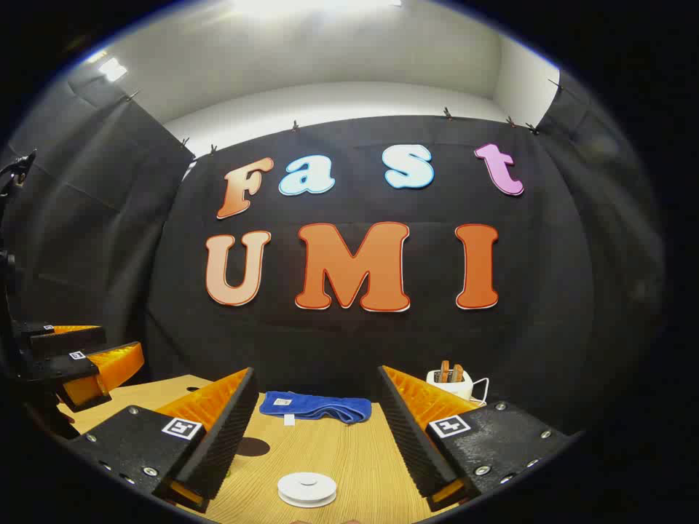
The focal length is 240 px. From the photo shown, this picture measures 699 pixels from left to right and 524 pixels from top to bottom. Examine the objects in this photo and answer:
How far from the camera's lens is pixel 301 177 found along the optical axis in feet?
2.965

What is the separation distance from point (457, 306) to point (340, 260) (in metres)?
0.410

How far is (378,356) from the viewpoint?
66.6 cm

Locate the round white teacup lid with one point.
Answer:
(306, 488)

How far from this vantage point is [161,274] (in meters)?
0.825

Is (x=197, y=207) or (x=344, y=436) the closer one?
(x=344, y=436)

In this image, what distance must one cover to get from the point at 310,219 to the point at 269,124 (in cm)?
96.3

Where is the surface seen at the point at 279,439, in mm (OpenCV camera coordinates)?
(-147, 493, 384)

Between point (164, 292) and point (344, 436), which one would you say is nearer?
point (344, 436)

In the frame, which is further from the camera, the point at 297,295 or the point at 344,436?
the point at 297,295

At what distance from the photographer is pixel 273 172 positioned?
943 mm

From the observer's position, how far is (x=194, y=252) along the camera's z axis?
0.850 meters

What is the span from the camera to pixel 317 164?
36.05 inches

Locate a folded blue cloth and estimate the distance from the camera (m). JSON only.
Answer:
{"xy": [316, 407], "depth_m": 0.561}

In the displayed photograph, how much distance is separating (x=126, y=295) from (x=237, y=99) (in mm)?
1933

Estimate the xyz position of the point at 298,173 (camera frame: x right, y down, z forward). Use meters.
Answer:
(-0.208, -0.434, 0.914)

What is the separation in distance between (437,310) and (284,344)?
509 mm

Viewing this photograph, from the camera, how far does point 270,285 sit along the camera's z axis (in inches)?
29.96

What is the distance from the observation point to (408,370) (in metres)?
0.646
